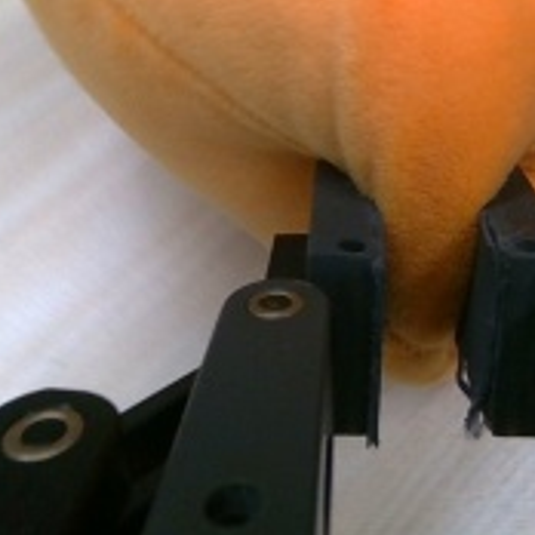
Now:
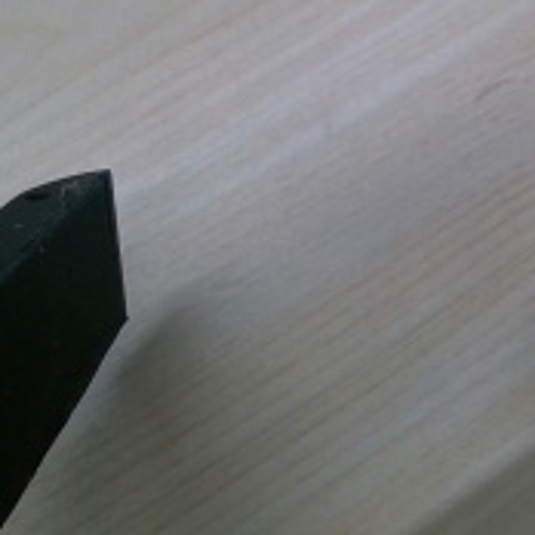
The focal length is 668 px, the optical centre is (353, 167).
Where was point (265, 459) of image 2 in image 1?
out of view
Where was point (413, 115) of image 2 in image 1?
out of view
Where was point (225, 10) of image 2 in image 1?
out of view
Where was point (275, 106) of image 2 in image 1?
out of view
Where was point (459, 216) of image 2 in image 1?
out of view
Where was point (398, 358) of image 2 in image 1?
out of view
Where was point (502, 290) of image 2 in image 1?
out of view
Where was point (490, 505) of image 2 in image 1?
out of view
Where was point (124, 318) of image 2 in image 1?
out of view
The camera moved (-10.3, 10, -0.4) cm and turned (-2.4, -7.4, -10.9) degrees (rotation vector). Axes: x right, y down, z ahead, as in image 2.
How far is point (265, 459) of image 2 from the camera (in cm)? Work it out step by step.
Same point in image 1: out of view, so can't triangulate
Depth by eye ≈ 9.6 cm
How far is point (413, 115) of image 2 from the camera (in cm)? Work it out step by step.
Same point in image 1: out of view, so can't triangulate
Depth by eye ≈ 12.2 cm
